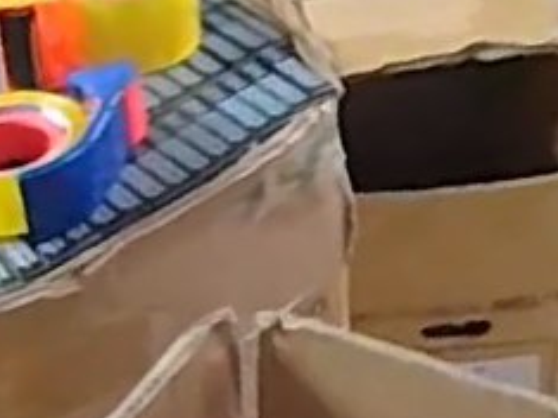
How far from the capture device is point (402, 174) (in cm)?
162.6

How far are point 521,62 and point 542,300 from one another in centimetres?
30.8

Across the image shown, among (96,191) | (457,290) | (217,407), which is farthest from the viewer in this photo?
(457,290)

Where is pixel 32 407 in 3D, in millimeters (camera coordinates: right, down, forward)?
(-150, 121, 813)

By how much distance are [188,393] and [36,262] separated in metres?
0.13

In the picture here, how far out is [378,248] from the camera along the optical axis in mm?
1638

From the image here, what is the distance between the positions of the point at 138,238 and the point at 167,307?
0.07 meters

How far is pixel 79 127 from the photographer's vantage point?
0.85m

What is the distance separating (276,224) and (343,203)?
0.255 ft

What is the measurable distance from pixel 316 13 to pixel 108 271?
908 mm

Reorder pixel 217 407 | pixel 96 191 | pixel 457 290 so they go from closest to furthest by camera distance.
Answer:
pixel 217 407 → pixel 96 191 → pixel 457 290

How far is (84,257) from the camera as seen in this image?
80.4cm

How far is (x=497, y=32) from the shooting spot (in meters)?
1.66

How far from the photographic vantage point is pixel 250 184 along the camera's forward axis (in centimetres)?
88.6

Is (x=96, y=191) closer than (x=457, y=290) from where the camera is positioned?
Yes

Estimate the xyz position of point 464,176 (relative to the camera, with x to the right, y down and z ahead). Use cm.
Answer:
(22.0, -3.8, 164.2)

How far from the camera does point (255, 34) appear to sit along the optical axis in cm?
101.9

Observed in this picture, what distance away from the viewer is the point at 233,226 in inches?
35.21

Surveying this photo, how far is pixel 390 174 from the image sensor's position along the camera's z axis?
5.322 feet

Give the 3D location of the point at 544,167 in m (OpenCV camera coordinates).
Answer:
(0.319, -0.050, 1.663)

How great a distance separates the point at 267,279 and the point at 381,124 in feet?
2.25

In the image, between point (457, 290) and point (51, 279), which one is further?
point (457, 290)

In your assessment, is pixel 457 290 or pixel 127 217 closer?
pixel 127 217
